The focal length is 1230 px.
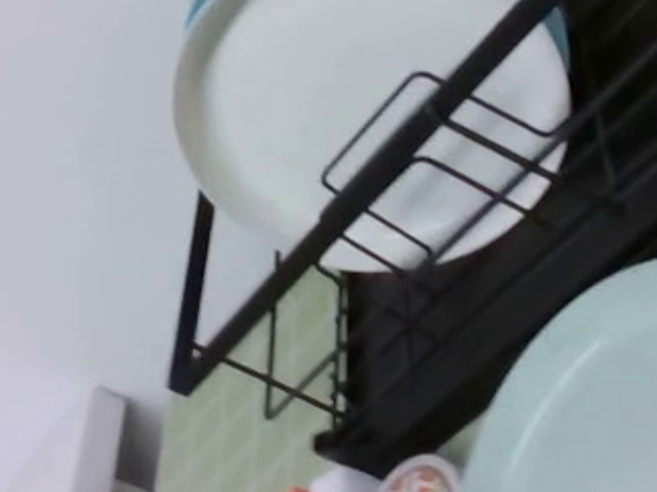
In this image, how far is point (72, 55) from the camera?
820mm

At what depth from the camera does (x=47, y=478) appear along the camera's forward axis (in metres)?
1.054

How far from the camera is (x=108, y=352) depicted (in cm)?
104.1

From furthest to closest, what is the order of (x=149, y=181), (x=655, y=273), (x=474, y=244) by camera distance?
(x=149, y=181), (x=474, y=244), (x=655, y=273)

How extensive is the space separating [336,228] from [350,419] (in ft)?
0.513

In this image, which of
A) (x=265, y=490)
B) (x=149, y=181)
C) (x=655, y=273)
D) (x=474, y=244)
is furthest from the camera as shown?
(x=149, y=181)

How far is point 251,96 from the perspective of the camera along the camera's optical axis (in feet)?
1.911

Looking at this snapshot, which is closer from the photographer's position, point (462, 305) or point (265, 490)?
point (462, 305)

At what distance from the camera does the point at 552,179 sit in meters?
0.472

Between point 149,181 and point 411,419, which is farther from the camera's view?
point 149,181

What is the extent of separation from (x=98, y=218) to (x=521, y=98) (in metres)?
0.471

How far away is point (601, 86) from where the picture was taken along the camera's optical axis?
0.560m

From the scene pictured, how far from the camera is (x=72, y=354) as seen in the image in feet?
3.423

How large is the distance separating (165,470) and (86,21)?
0.311m

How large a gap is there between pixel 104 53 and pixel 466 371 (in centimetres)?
38.4

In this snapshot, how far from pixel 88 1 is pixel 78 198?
17.9cm

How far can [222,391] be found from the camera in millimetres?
817

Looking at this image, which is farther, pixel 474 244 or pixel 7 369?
pixel 7 369

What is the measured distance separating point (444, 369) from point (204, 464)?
0.909ft

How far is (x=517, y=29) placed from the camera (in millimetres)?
420

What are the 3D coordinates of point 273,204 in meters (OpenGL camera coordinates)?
(-0.027, 0.021, -0.607)

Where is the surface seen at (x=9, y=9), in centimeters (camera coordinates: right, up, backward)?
(-20.8, 15.4, -79.2)

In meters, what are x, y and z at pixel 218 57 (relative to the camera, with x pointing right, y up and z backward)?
(-0.051, 0.088, -0.570)
